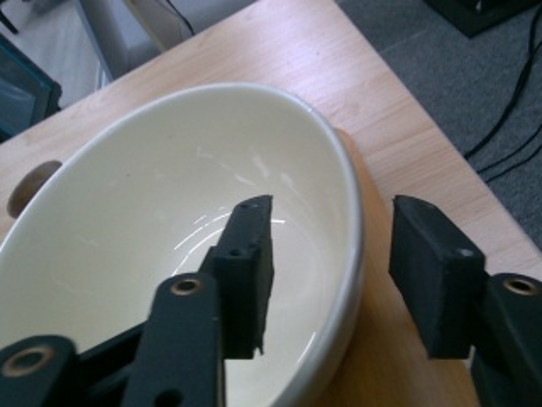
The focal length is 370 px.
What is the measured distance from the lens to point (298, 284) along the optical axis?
0.150 metres

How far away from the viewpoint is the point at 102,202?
0.157 m

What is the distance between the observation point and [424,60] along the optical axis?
42.38 inches

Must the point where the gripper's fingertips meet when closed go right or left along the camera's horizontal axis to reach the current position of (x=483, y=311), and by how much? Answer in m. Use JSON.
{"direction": "right", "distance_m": 0.022}

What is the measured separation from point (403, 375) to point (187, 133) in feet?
0.395

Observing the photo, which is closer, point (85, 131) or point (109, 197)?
point (109, 197)

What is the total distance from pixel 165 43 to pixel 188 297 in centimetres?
153.0

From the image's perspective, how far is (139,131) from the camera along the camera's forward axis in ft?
0.497

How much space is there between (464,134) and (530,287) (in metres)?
0.967

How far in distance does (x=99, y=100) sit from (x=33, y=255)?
0.208m

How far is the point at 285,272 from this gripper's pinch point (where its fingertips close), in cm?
5.0

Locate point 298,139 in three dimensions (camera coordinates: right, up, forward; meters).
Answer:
(0.010, 0.022, 0.130)

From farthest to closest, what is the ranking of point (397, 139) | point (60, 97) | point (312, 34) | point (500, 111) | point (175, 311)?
point (60, 97) → point (500, 111) → point (312, 34) → point (397, 139) → point (175, 311)

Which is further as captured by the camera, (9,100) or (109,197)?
(9,100)

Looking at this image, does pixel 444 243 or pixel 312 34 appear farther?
pixel 312 34

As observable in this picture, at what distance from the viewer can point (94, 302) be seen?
14.6cm

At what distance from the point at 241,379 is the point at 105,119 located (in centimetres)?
23.2

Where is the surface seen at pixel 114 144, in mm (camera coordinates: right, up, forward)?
(-62, 23, 152)

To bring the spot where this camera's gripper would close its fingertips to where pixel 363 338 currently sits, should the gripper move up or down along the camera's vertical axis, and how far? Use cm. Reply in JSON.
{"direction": "down", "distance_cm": 4.2}

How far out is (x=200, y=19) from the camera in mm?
1673

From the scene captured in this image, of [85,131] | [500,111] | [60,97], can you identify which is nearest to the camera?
[85,131]

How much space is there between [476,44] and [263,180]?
1.151 meters

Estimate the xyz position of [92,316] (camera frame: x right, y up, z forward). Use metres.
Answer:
(-0.066, -0.042, 0.142)

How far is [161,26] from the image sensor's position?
138.5cm

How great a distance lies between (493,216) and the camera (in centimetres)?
13.5

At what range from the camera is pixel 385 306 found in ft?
0.437

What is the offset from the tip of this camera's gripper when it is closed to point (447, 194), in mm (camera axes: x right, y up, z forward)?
(55, 10, 36)
